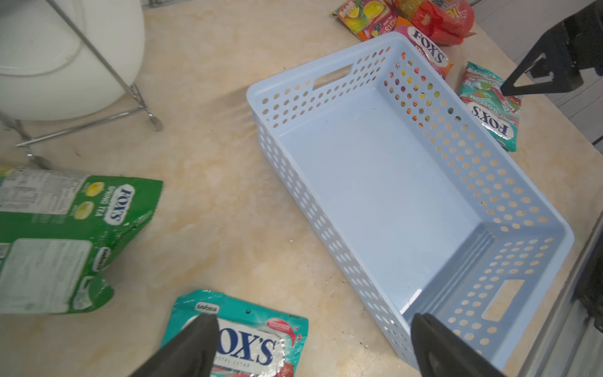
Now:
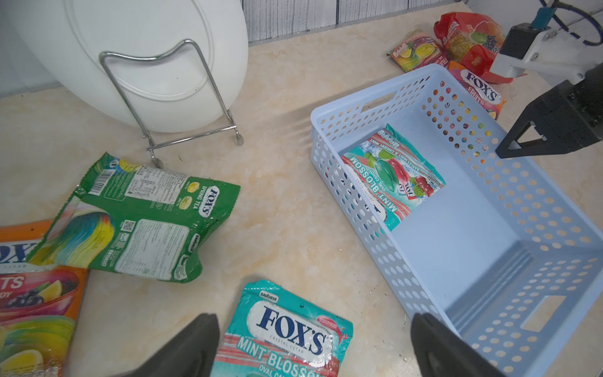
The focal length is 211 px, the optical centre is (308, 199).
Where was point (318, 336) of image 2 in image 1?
[267, 343]
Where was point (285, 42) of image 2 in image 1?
[212, 1]
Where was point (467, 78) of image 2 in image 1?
[414, 36]
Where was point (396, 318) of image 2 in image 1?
[355, 305]
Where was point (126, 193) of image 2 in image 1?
out of view
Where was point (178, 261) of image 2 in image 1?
[78, 286]
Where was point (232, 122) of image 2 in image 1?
[142, 102]
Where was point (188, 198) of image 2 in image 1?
[88, 204]
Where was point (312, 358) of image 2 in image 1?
[261, 370]
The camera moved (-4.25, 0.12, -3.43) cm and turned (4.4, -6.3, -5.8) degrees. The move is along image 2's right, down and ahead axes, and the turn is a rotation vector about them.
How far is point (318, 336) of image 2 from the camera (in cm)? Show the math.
In image 1: (267, 343)
Lens distortion: small, but non-square pixels can throw off triangulation
Estimated depth ≈ 23.4 cm
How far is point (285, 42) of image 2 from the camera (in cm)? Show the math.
In image 1: (212, 1)
Lens distortion: small, but non-square pixels can throw off triangulation
Estimated depth ≈ 41.6 cm
